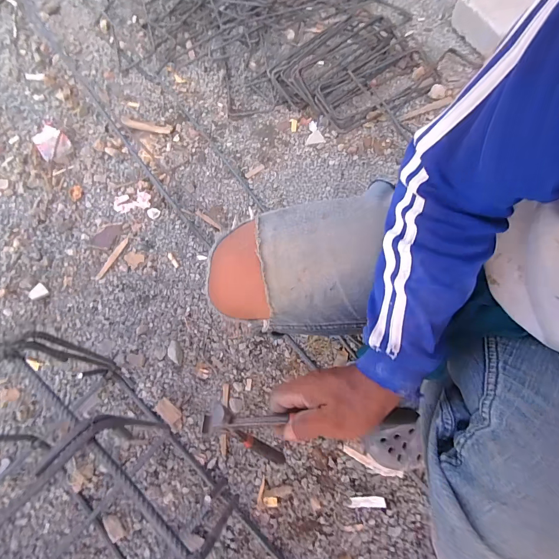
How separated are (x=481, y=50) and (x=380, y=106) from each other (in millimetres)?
378

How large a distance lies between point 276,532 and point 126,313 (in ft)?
1.56

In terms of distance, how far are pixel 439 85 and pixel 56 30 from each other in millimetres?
1192

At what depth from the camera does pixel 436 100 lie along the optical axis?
34.06 inches

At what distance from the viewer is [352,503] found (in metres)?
0.53

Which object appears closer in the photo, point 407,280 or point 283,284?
point 407,280

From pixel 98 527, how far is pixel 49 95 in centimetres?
108.1

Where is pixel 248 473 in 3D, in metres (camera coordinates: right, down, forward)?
(-0.052, 0.323, 0.557)

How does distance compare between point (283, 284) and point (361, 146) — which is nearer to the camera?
point (283, 284)

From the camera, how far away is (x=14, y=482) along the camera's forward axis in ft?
1.84

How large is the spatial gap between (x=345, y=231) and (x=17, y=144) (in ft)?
3.21

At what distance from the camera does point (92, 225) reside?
753mm

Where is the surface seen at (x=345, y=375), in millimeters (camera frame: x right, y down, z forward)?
(62, 90, 316)

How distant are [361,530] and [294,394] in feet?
1.15

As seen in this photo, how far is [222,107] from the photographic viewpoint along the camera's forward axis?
0.90m

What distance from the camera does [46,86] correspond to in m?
0.94

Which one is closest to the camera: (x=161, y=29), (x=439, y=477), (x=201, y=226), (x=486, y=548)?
(x=486, y=548)

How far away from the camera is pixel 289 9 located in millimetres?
1006

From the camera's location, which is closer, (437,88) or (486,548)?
(486,548)

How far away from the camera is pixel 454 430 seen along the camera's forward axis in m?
0.29

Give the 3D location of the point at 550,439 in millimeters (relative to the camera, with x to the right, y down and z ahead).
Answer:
(180, 106, 227)

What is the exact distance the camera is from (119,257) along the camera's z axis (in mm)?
719

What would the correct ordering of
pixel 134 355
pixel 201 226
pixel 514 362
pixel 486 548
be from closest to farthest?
pixel 486 548
pixel 514 362
pixel 134 355
pixel 201 226
